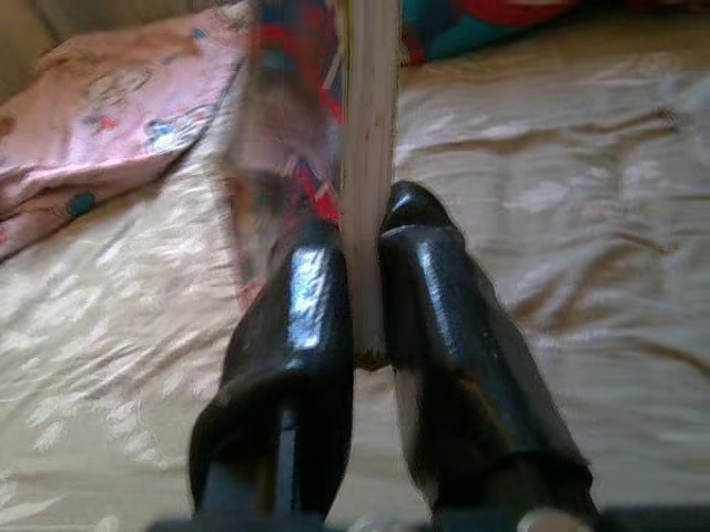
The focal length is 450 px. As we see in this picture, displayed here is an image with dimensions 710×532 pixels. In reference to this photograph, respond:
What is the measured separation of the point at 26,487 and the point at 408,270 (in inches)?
21.60

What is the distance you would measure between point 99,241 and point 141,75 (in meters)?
0.578

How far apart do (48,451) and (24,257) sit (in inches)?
14.71

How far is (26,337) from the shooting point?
1.916 ft

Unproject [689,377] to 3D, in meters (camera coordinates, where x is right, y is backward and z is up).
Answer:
(0.292, -0.373, -0.099)

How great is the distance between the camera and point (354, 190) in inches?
3.13

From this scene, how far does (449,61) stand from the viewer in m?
0.832

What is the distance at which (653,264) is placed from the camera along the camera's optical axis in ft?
1.503

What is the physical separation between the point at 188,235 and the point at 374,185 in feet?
2.085

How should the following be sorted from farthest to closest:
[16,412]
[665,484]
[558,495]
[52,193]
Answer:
1. [52,193]
2. [16,412]
3. [665,484]
4. [558,495]

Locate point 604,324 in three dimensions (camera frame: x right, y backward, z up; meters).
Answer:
(0.247, -0.424, -0.060)

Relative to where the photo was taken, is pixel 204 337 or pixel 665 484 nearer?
pixel 665 484

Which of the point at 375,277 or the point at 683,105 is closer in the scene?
the point at 375,277

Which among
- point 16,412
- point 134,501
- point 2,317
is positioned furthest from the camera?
point 2,317

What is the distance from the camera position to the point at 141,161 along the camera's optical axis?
75.7 cm

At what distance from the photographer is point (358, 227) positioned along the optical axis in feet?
0.263

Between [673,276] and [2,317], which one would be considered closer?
[673,276]

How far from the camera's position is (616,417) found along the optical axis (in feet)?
1.201

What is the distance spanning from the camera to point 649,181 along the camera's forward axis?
537 mm

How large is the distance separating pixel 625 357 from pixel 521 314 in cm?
9.7

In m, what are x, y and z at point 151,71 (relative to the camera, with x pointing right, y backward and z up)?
(-0.492, -1.084, 0.473)

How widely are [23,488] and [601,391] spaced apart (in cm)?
56.2

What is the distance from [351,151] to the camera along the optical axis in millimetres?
78
